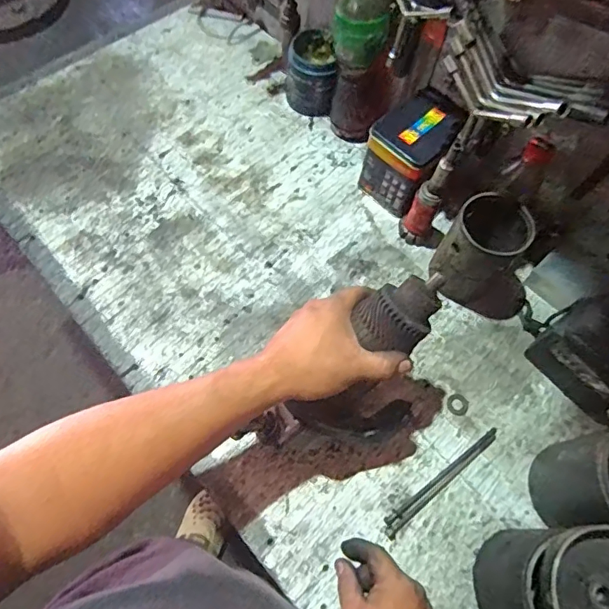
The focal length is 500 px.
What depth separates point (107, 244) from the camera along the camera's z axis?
2.334 ft

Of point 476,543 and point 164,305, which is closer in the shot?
point 476,543

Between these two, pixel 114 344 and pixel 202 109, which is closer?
pixel 114 344

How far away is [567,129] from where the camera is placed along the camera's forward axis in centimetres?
60.7

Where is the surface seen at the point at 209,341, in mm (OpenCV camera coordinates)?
(-128, 49, 661)

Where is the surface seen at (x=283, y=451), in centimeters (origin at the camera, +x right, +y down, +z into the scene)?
(-2.6, 17.9, 61.0)

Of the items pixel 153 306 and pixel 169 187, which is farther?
pixel 169 187

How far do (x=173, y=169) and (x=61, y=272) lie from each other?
23.4 centimetres

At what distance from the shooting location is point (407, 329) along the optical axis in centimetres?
46.9

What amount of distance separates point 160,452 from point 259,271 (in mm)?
359

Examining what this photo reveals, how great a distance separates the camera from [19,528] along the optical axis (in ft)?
1.098

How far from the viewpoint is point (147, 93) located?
33.27 inches

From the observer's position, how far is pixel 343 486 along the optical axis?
60.0 cm

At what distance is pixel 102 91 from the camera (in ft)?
2.751

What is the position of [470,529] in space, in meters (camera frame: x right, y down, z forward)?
(0.192, 0.260, 0.592)

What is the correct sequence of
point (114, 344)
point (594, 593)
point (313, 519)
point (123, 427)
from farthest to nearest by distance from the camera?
point (114, 344) > point (313, 519) > point (594, 593) > point (123, 427)

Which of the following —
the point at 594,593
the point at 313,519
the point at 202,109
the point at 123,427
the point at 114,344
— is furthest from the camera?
the point at 202,109

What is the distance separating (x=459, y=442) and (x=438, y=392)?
0.212ft

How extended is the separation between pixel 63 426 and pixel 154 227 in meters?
0.408

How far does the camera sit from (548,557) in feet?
1.525

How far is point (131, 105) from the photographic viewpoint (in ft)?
2.725

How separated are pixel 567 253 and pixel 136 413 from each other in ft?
2.080

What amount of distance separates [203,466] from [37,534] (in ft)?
0.867
